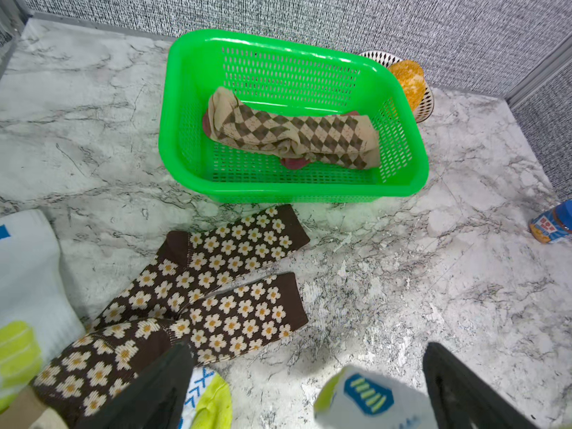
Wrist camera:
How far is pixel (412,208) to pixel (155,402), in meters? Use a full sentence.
The distance separating pixel (412,208) and pixel (155,402) is roughly 0.459m.
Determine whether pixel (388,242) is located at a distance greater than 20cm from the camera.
yes
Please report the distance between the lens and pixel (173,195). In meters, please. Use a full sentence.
The range from the camera to pixel (173,195) is 0.358m.
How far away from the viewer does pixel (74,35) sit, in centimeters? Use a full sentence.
Relative to the camera, pixel (74,35) sits at a depth of 43.6cm.
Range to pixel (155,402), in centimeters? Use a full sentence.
Looking through the camera, pixel (155,402) is about 7.5cm away.
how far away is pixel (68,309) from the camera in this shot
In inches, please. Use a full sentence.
The camera is separated from pixel (68,309) by 10.6in.
